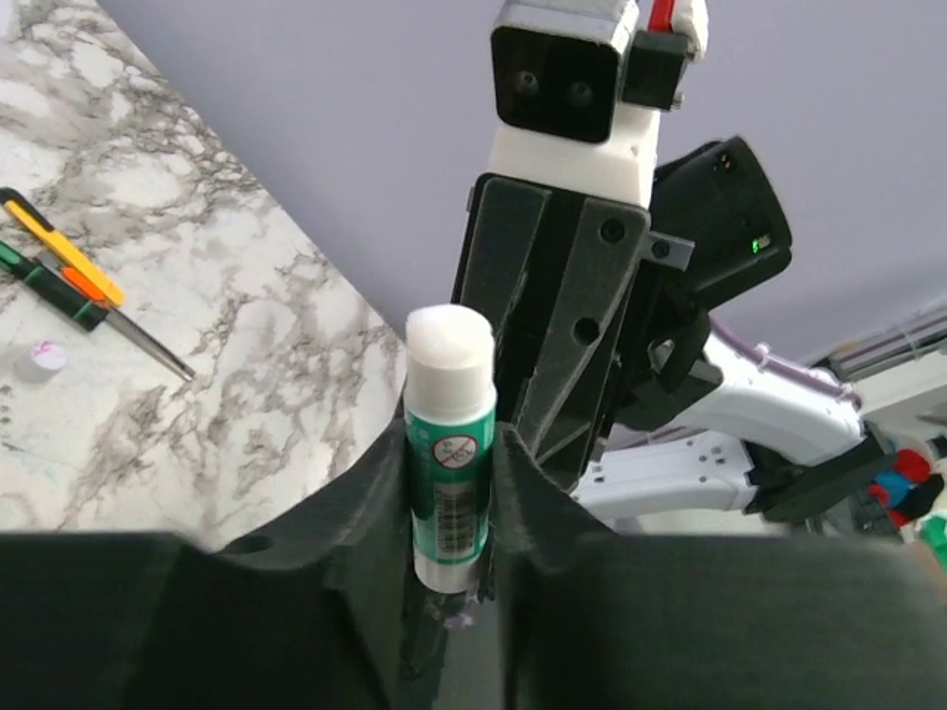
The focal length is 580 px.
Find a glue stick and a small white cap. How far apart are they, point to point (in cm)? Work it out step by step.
Glue stick: pixel (449, 385), depth ≈ 11.4 cm
Small white cap: pixel (45, 358), depth ≈ 35.0 cm
Offset in the image plane ≈ 25.9 cm
Depth offset = 35.0 − 11.4 = 23.6 cm
Total distance = √(offset in the image plane² + depth offset²) = √(25.9² + 23.6²) = 35.0 cm
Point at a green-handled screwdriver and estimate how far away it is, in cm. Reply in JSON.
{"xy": [80, 309], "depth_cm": 38.9}
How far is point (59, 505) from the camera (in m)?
0.34
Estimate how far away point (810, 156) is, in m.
0.59
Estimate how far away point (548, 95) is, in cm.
19.2
